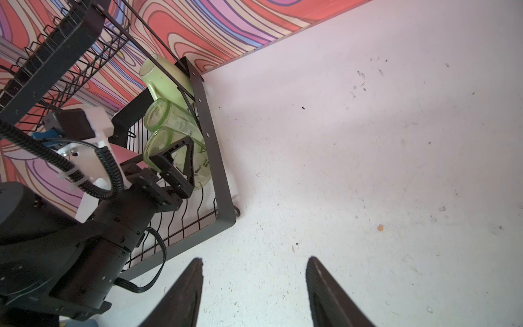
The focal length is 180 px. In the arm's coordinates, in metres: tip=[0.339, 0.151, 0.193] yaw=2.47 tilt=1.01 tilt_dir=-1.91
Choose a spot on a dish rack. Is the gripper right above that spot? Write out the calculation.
Dish rack: pixel (75, 45)
Where the gripper would land: (311, 262)
Error right in the image: about -0.192 m
Error up in the image: about 0.213 m
Image right, in the arm's axes = (cos(yaw), sin(yaw)) = (cos(2.47), sin(2.47)) = (-0.783, 0.622)
Image up, in the arm's axes = (-sin(yaw), cos(yaw)) = (-0.622, -0.783)
Move = error right * image right + error up * image up = -0.192 * (-0.783, 0.622) + 0.213 * (-0.622, -0.783) = (0.018, -0.286) m
Goal = tip + move = (0.339, 0.151) + (0.018, -0.286) = (0.357, -0.135) m
Distance to move = sqrt(0.018^2 + (-0.286)^2) = 0.287 m
Lined up (within 0.02 m)? 0.287 >= 0.02, so no
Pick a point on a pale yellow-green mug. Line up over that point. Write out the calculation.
Pale yellow-green mug: pixel (162, 87)
Where the gripper would land: (311, 262)
Error right in the image: about -0.244 m
Error up in the image: about 0.310 m
Image right, in the arm's axes = (cos(yaw), sin(yaw)) = (cos(2.47), sin(2.47)) = (-0.783, 0.622)
Image up, in the arm's axes = (-sin(yaw), cos(yaw)) = (-0.622, -0.783)
Move = error right * image right + error up * image up = -0.244 * (-0.783, 0.622) + 0.310 * (-0.622, -0.783) = (-0.002, -0.394) m
Goal = tip + move = (0.339, 0.151) + (-0.002, -0.394) = (0.337, -0.243) m
Distance to move = sqrt((-0.002)^2 + (-0.394)^2) = 0.394 m
Lined up before the move (within 0.02 m)? 0.394 >= 0.02, so no
